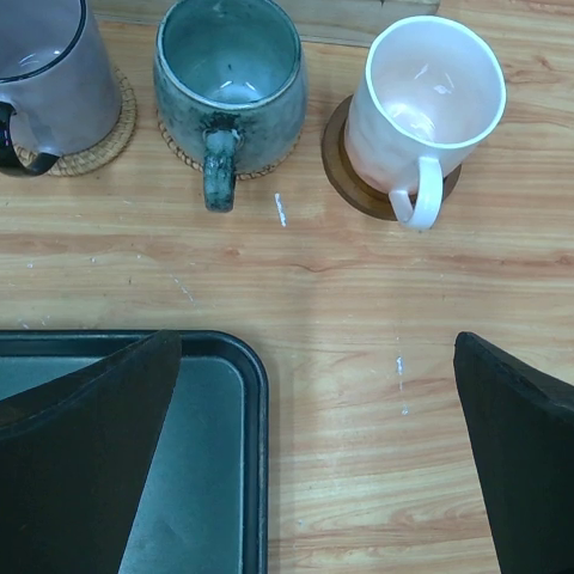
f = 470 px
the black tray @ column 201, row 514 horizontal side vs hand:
Left
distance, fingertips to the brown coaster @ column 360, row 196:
8 inches
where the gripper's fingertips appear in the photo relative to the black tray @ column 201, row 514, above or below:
Above
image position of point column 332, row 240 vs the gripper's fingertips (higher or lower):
Higher
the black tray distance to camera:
12 inches
